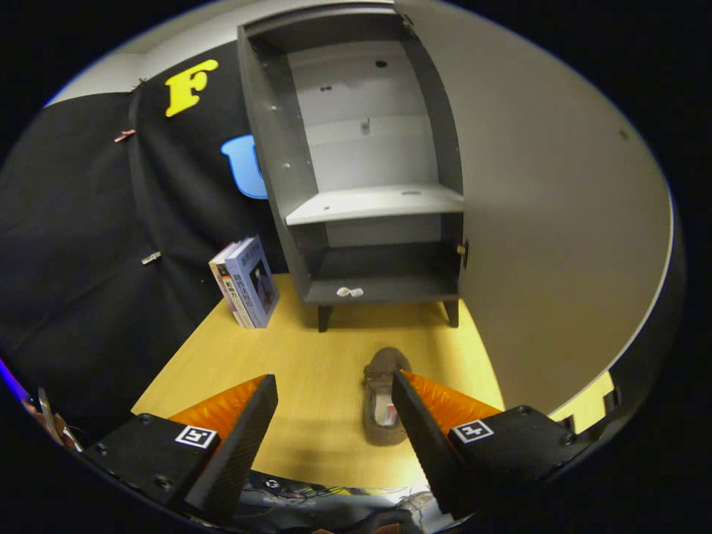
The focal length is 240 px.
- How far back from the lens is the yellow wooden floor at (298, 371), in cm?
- Roughly 46.3cm
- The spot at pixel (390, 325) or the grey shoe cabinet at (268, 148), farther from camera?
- The spot at pixel (390, 325)
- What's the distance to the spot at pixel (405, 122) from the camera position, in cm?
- Roughly 53.6cm
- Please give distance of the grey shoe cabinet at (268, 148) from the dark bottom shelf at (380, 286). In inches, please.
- Roughly 15.4in
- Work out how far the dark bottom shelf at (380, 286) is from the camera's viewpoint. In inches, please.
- Roughly 20.8in
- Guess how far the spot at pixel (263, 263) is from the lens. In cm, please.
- Roughly 66.9cm
